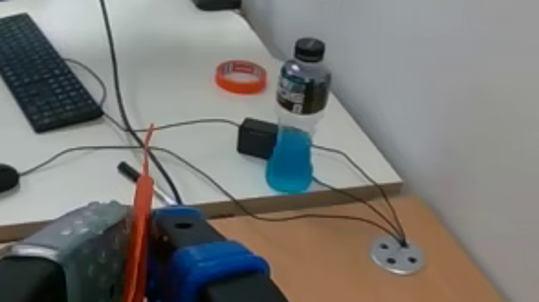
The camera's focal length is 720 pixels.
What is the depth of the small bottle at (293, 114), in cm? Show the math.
Real size: about 5.9 cm
Endpoints: (277, 111), (320, 120)
Apparent size = sqrt((320 - 277)^2 + (120 - 111)^2) = 44 px
Distance from the camera = focal length * real size / apparent size = 720 * 5.9 / 44 = 96.5 cm
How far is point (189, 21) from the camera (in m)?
1.443
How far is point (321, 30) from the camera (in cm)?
130.1
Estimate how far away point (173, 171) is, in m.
1.041
